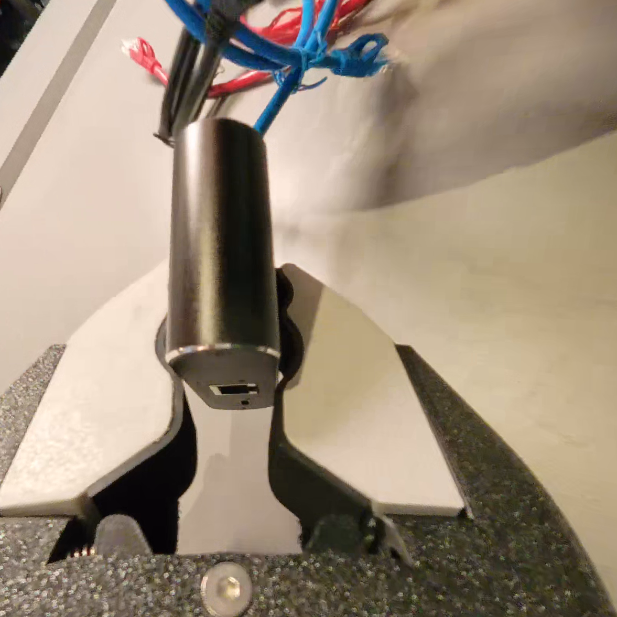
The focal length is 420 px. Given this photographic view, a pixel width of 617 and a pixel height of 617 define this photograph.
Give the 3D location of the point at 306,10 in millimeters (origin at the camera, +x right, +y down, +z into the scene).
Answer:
(-3, -134, 191)

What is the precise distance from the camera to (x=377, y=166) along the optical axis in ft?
0.626

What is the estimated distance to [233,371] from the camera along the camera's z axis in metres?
0.082

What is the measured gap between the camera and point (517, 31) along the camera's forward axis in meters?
0.194

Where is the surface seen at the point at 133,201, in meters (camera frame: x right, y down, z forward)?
(-0.112, -0.067, 0.249)

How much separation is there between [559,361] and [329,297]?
2.85 inches

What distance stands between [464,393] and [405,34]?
178mm

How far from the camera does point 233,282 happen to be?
76 mm

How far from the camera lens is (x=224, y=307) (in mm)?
73

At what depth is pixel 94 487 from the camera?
0.060 metres

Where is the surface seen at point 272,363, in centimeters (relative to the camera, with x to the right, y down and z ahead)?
(-0.8, 1.0, 8.0)

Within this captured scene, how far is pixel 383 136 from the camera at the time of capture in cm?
19.7

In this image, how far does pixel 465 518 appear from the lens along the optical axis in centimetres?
6.7

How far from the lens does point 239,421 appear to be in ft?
0.533
